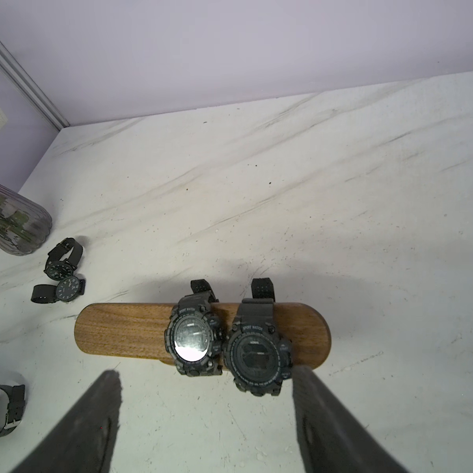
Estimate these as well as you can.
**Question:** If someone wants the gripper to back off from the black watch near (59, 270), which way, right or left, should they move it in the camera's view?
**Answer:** right

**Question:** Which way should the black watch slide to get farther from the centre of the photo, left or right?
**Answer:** left

